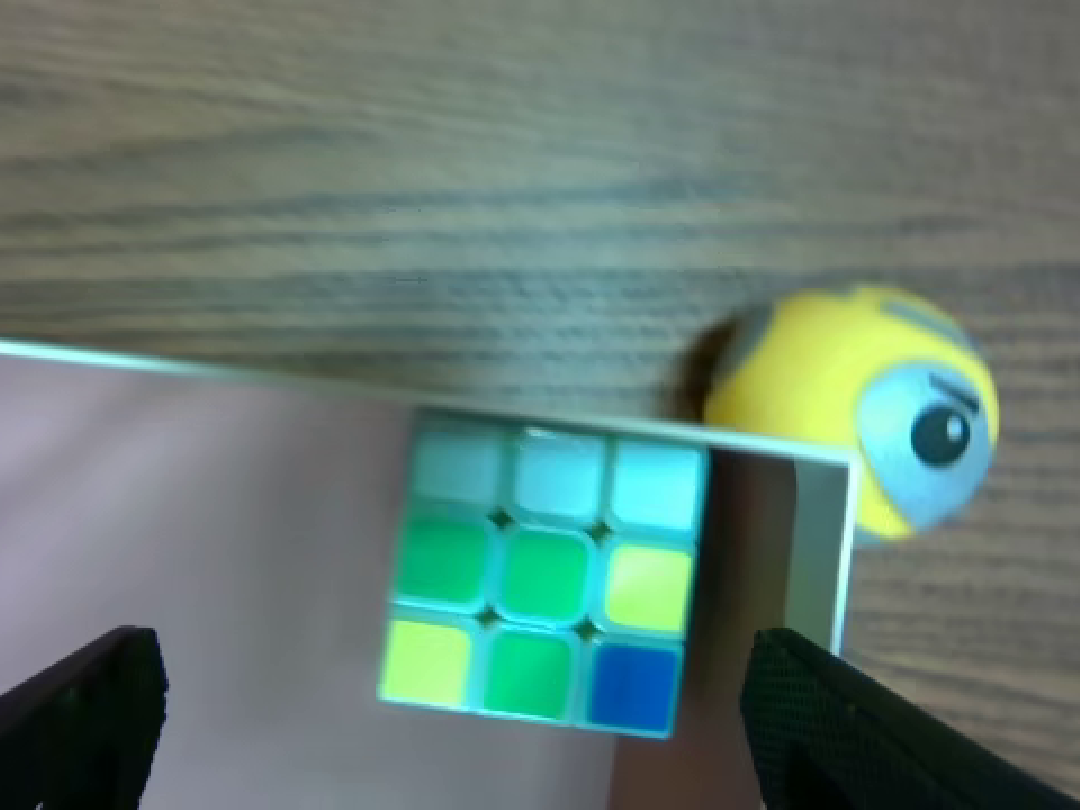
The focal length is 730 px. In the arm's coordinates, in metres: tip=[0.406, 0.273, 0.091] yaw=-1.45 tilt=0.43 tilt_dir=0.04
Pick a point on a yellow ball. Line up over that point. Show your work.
Yellow ball: at (849, 372)
Spot straight below the gripper: (432, 588)
Offset right in the image ≈ 0.081 m
Offset up in the image ≈ 0.042 m
Image right, in the arm's axes = (cos(yaw), sin(yaw)) = (cos(-1.45), sin(-1.45)) = (0.121, -0.993)
Image up, in the arm's axes = (-sin(yaw), cos(yaw)) = (0.993, 0.121)
Move = offset right · image right + offset up · image up = 0.081 · (0.121, -0.993) + 0.042 · (0.993, 0.121) = (0.052, -0.075) m
Goal = tip + move = (0.406, 0.273) + (0.052, -0.075) = (0.458, 0.198) m
Distance to move = √(0.052² + (-0.075)²) = 0.091 m
Lined up already (within 0.02 m)? 0.091 ≥ 0.02, so no
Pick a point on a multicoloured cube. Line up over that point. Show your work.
Multicoloured cube: at (541, 597)
Spot straight below the gripper: (432, 588)
Offset right in the image ≈ 0.020 m
Offset up in the image ≈ -0.001 m
Image right, in the arm's axes = (cos(yaw), sin(yaw)) = (cos(-1.45), sin(-1.45)) = (0.121, -0.993)
Image up, in the arm's axes = (-sin(yaw), cos(yaw)) = (0.993, 0.121)
Move = offset right · image right + offset up · image up = 0.020 · (0.121, -0.993) + (-0.001) · (0.993, 0.121) = (0.001, -0.020) m
Goal = tip + move = (0.406, 0.273) + (0.001, -0.020) = (0.407, 0.253) m
Distance to move = √(0.001² + (-0.020)²) = 0.02002 m
Lined up already (within 0.02 m)? 0.02002 ≥ 0.02, so no
